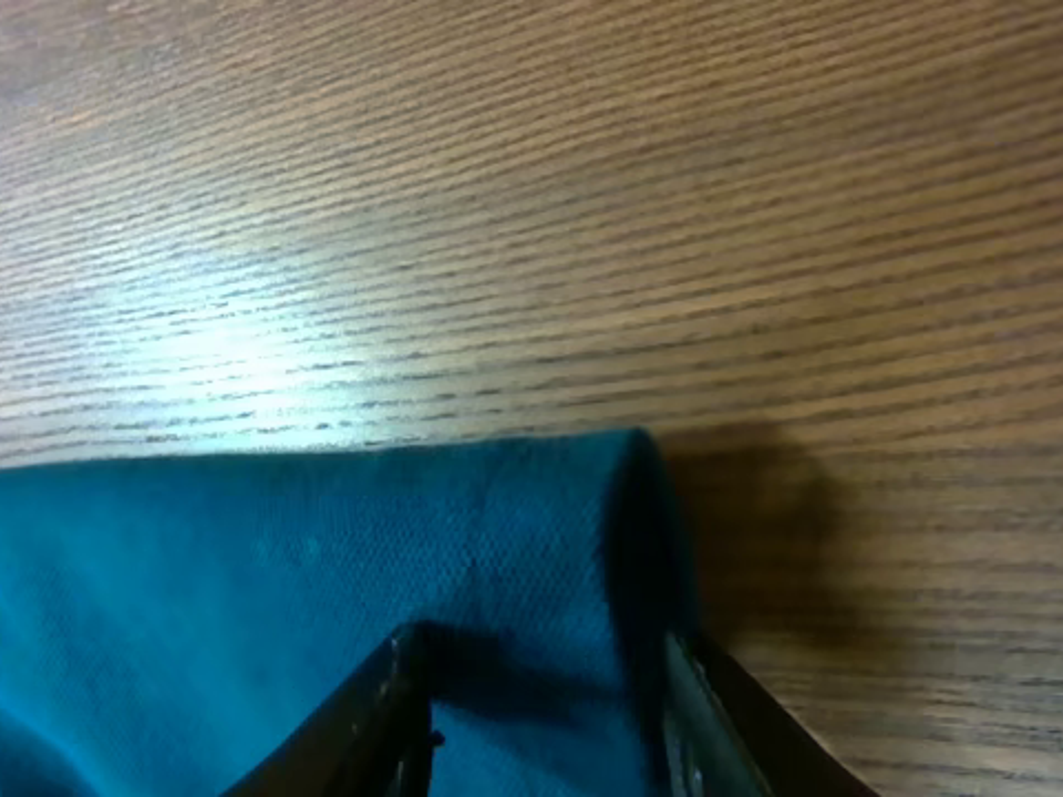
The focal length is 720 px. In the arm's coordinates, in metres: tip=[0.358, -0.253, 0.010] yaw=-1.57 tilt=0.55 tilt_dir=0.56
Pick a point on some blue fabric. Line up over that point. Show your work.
Blue fabric: at (122, 609)
Going straight down, the gripper lands at: (561, 660)
Error right in the picture ~ -0.084 m
Error up in the picture ~ -0.003 m
Picture right, in the arm's axes = (cos(yaw), sin(yaw)) = (cos(-1.57), sin(-1.57)) = (0.001, -1.000)
Picture up, in the arm's axes = (-sin(yaw), cos(yaw)) = (1.000, 0.001)
Move = error right * picture right + error up * picture up = -0.084 * (0.001, -1.000) + (-0.003) * (1.000, 0.001) = (-0.003, 0.084) m
Target = tip + move = (0.358, -0.253) + (-0.003, 0.084) = (0.355, -0.169) m
Distance to move = sqrt((-0.003)**2 + 0.084**2) = 0.084 m
Lined up already (within 0.02 m)? 0.084 >= 0.02, so no
